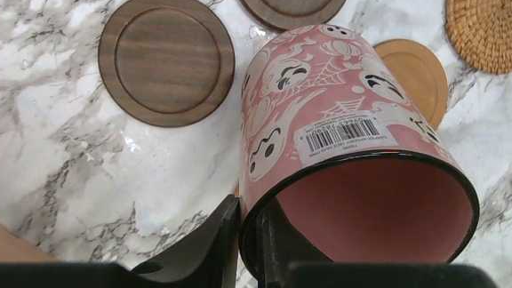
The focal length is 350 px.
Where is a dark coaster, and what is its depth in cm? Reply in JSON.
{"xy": [167, 61], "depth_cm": 23.6}
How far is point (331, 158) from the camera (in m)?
0.102
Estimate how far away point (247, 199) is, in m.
0.120
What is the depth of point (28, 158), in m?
0.233
